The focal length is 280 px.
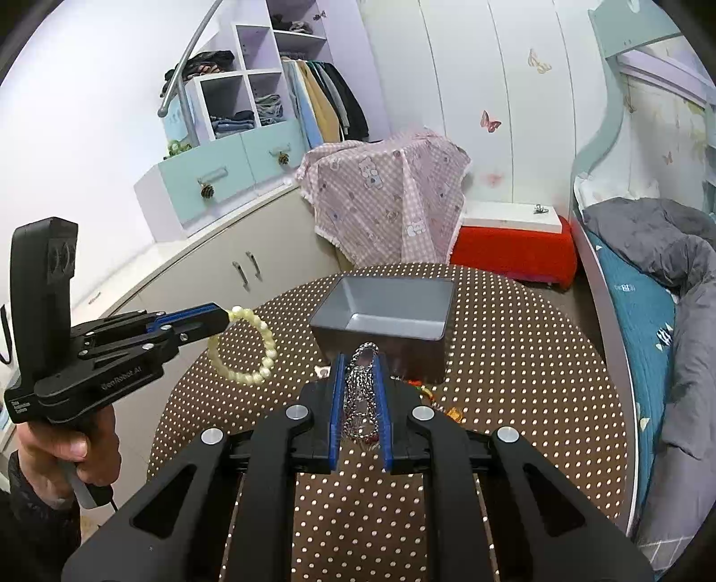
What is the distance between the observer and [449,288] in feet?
0.976

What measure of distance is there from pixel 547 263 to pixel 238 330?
4.656 ft

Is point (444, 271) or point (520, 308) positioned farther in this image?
point (444, 271)

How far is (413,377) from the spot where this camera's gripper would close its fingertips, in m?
0.163

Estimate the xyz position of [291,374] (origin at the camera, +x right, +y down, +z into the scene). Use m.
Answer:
(-0.078, 0.101, 0.320)

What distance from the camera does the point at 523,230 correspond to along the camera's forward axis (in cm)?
119.4

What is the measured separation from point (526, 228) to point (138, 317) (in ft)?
4.890

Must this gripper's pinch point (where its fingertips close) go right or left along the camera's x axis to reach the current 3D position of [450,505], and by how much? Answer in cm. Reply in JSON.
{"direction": "right", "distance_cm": 1.8}

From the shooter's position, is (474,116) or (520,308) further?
(474,116)

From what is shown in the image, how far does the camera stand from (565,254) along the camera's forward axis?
109.6cm

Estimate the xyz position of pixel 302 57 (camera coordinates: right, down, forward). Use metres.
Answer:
(-0.338, -1.457, 1.240)

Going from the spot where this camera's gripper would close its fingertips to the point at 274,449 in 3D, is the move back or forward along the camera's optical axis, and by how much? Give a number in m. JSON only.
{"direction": "back", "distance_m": 0.071}

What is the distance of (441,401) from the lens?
0.248 meters

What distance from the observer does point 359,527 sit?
16.2cm

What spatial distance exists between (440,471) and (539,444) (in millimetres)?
213

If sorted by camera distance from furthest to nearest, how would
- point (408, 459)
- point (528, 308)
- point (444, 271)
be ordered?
point (444, 271) > point (528, 308) > point (408, 459)

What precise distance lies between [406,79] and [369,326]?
1574 mm

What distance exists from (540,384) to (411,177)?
855 mm

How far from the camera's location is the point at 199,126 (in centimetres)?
77.0

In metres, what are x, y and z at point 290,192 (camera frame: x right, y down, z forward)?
(-0.271, -0.407, 1.067)

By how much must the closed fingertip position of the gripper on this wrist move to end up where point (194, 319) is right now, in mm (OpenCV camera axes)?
(-109, -18, 33)

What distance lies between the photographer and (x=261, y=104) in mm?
991

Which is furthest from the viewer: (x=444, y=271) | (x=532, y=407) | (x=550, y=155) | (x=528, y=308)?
(x=550, y=155)

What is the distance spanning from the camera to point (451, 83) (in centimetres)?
115.3

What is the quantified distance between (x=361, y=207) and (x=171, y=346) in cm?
104.9

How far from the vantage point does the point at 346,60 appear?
48.04 inches

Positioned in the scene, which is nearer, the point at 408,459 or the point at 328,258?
the point at 408,459
